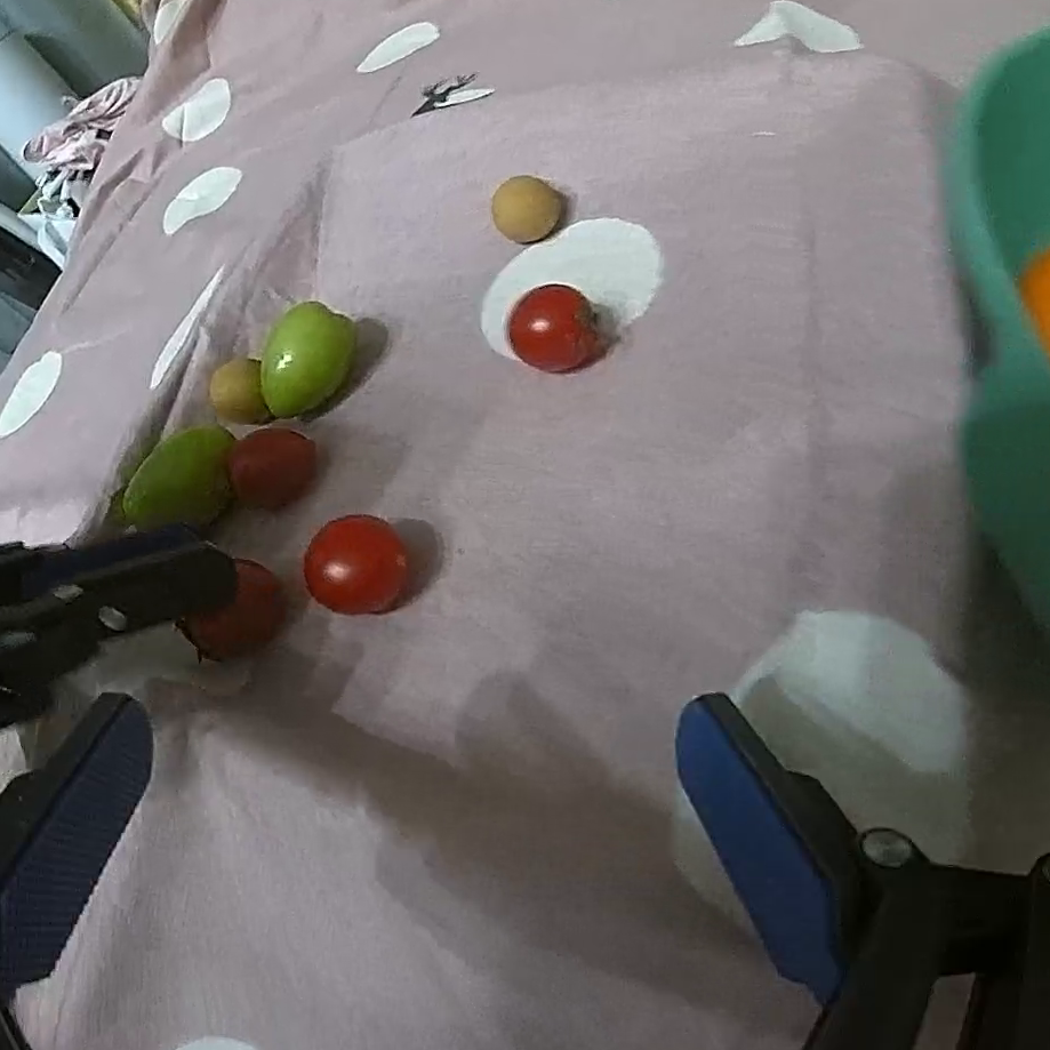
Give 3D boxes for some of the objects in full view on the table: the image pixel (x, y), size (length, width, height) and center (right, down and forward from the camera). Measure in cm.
red cherry tomato: [359, 564]; [2.7, 2.4, 2.0]; [-4.5, 1.3, 19.2] cm
red cherry tomato: [552, 328]; [2.7, 2.0, 1.9]; [1.1, -5.8, 21.0] cm

